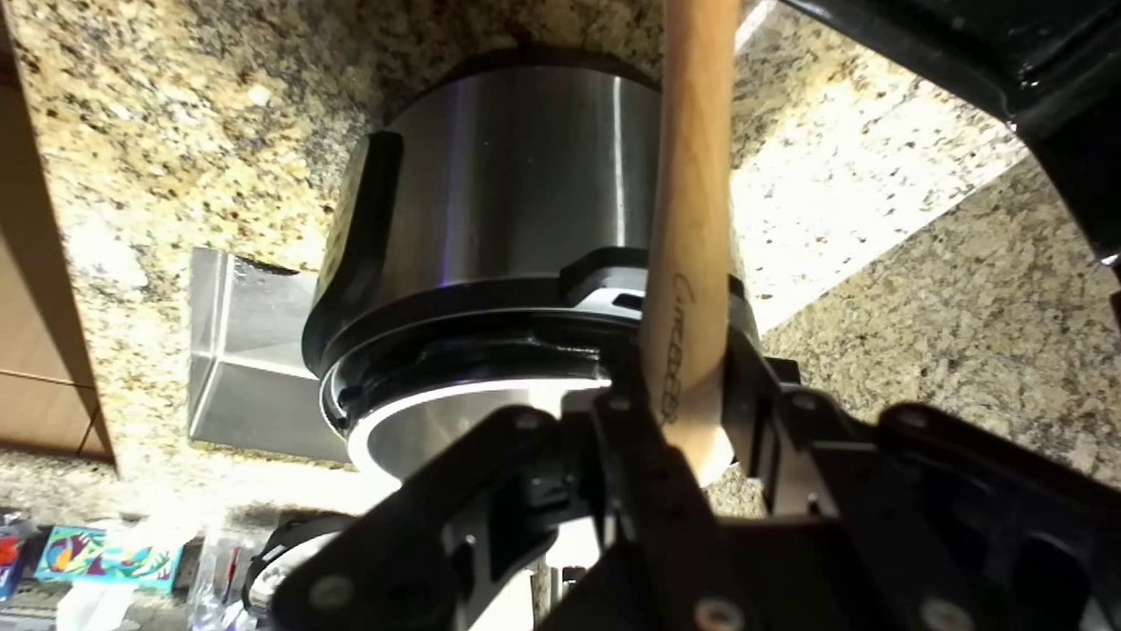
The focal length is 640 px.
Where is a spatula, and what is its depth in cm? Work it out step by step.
Position in the image: (694, 227)
Opposite edges: (651, 240), (731, 243)
Apparent size = √((731 - 651)² + (243 - 240)²) = 80 px
True size ≈ 2.0 cm
Depth = focal length · true size / apparent size = 640 · 2.0 / 80 = 16.0 cm
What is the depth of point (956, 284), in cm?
46.1
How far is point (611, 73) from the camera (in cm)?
33.9
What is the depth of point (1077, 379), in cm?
37.8
